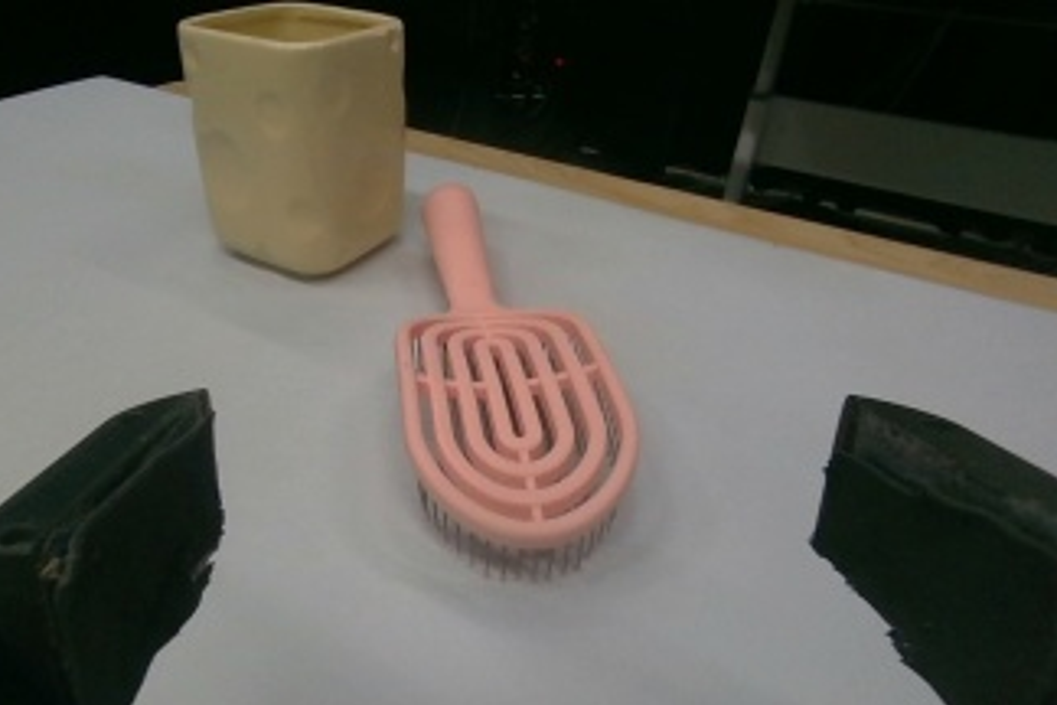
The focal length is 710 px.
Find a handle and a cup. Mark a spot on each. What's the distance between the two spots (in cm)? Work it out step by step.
Handle: at (448, 207), depth ≈ 35.0 cm
Cup: at (291, 63), depth ≈ 28.9 cm
Difference in the image plane ≈ 7.8 cm
Depth difference = 35.0 − 28.9 = 6.1 cm
Straight-line distance = √(difference in the image plane² + depth difference²) = √(7.8² + 6.1²) = 9.9 cm
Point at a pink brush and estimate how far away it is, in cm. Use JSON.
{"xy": [520, 432], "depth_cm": 22.9}
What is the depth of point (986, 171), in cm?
138.3
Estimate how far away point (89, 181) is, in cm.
45.1
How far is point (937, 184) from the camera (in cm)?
144.3
